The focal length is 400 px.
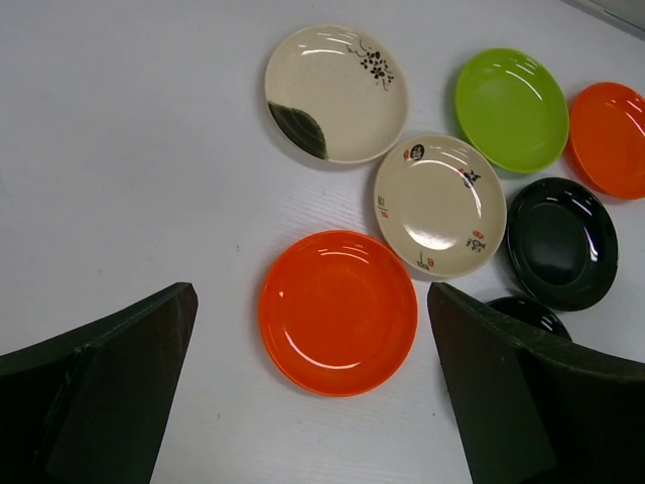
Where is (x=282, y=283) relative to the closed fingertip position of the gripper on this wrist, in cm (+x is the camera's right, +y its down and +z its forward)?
(-3.3, 1.6, 20.8)

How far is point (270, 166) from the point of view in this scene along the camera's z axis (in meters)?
0.38

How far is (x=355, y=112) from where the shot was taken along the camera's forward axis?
1.350ft

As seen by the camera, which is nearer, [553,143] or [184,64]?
[184,64]

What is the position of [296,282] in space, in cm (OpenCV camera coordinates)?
(-2.6, 3.2, 36.3)

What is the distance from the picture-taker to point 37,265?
0.32 m

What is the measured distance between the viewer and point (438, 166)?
424mm

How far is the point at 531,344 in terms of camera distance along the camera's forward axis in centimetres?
8.6

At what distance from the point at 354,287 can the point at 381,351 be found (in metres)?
0.07

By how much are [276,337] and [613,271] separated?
0.39 m

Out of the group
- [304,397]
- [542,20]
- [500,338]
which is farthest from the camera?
[542,20]

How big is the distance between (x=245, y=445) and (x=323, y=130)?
0.993 feet

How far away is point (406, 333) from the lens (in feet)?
1.24

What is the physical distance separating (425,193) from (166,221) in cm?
25.8

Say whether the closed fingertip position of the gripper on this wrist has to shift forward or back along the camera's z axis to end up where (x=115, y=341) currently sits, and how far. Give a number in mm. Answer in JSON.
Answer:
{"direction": "back", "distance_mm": 55}

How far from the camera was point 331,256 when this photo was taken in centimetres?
37.3

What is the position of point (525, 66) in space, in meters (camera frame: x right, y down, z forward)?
(0.237, -0.216, 0.463)

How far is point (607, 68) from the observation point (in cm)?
50.6

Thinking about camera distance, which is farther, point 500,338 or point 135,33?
point 135,33

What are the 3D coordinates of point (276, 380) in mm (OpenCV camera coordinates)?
(-44, 119, 353)

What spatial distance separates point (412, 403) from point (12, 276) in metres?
0.37

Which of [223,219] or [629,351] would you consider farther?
[629,351]

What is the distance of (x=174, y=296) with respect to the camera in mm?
132

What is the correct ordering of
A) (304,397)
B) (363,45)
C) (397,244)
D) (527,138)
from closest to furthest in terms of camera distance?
(304,397) → (397,244) → (363,45) → (527,138)

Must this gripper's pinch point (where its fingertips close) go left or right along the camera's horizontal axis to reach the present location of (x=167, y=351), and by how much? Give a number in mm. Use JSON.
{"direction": "left", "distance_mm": 44}

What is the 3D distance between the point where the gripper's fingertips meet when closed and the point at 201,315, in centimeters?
22.7

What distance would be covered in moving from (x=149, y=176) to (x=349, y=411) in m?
0.28
